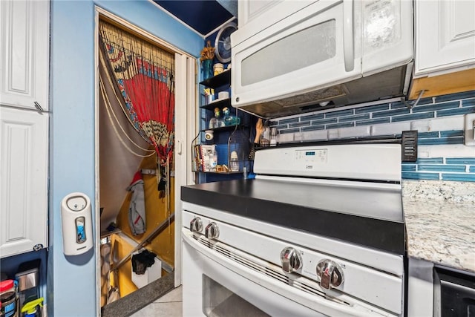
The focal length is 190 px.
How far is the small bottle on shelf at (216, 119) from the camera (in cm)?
169.4
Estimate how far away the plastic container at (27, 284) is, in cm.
108.5
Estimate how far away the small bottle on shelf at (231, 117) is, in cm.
156.7
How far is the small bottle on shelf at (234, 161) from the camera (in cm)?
146.8
